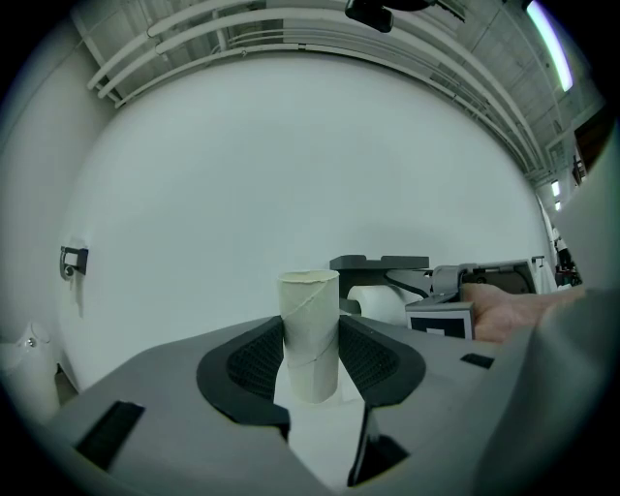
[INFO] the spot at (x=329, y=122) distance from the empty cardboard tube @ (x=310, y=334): 54.9 centimeters
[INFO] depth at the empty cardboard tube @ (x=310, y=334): 8.5 centimeters
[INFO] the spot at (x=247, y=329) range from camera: 7.0 centimeters
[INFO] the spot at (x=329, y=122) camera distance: 38.4 centimeters
